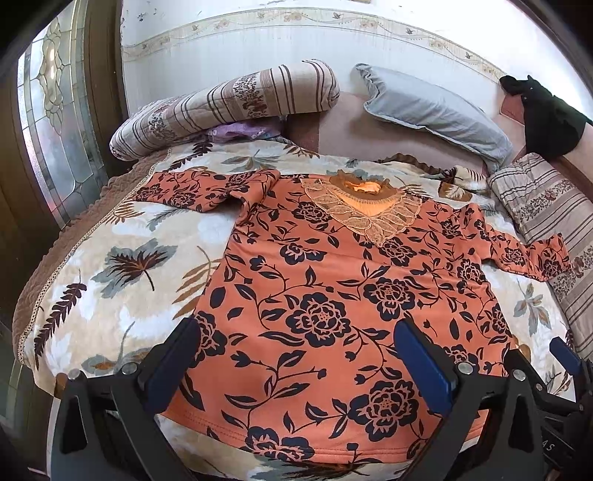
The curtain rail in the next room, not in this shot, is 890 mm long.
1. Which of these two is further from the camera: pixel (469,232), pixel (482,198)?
Pixel (482,198)
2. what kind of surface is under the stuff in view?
A leaf-patterned fabric cover
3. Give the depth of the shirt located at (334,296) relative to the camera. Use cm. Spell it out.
Twenty-eight centimetres
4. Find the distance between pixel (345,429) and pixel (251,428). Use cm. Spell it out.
Nine centimetres
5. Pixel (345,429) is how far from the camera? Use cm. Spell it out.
Seventeen centimetres
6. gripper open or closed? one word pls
Open
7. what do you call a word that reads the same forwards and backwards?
It's called a palindrome.
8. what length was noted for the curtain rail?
The curtain rail is 890 mm long.
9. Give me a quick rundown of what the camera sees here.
An orange top with a dark floral print and a lace-trimmed neckline is spread out flat on a leaf-patterned cover. Behind it are a striped bolster, a pale blue-grey pillow and some dark fabric, with a leaded glass panel on the left. Black gripper parts with blue pads show along the bottom edge.
